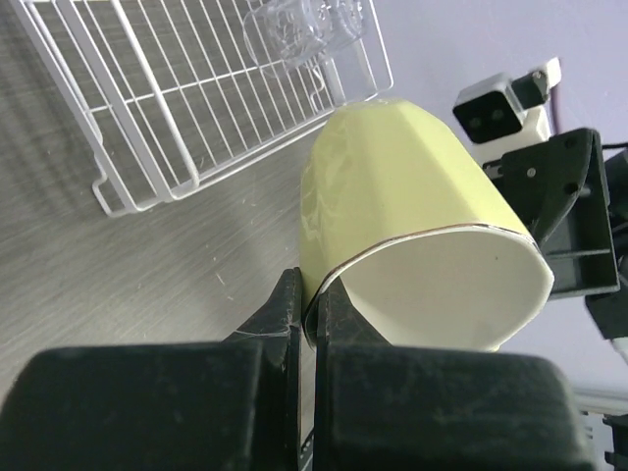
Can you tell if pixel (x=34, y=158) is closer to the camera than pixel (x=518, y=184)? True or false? False.
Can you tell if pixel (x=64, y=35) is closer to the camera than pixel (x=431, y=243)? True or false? False.
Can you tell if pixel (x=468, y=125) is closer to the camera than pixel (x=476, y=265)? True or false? False.
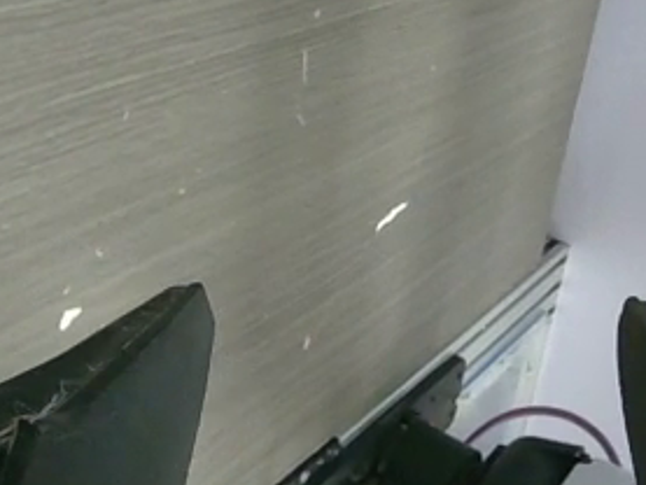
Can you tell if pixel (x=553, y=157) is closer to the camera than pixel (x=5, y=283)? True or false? False.
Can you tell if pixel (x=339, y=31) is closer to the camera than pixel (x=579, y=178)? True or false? True.
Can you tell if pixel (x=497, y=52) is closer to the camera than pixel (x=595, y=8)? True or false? True.
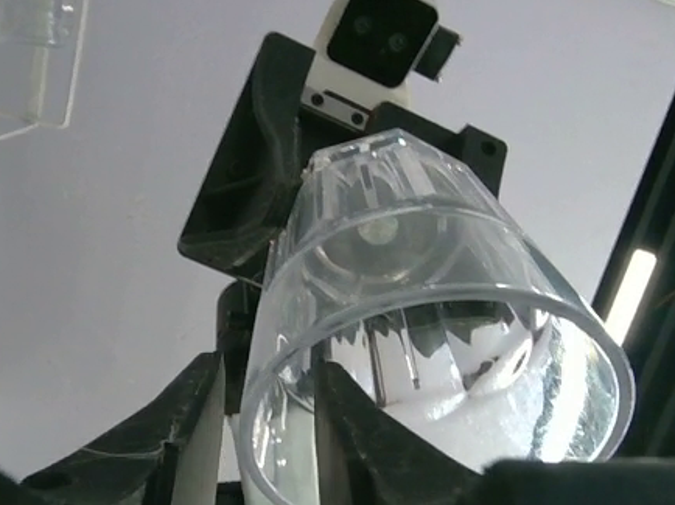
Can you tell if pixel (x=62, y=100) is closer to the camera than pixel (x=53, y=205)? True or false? True.
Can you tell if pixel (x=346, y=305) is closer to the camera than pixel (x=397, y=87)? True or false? True.
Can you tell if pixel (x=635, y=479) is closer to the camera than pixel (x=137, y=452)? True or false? True.
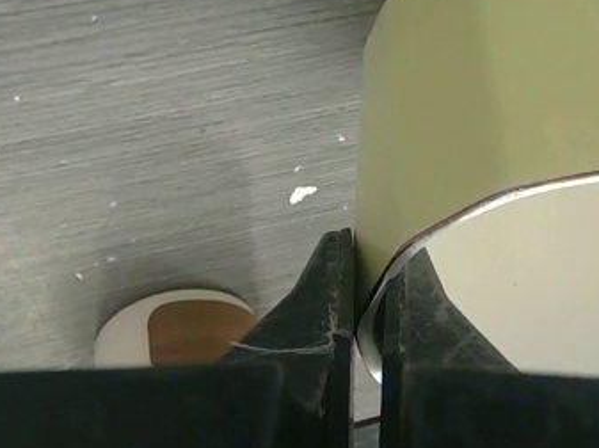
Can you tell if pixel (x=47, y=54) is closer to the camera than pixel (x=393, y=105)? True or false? False.
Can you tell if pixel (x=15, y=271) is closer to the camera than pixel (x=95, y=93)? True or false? False.
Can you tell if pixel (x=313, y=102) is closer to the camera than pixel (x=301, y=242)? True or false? True.
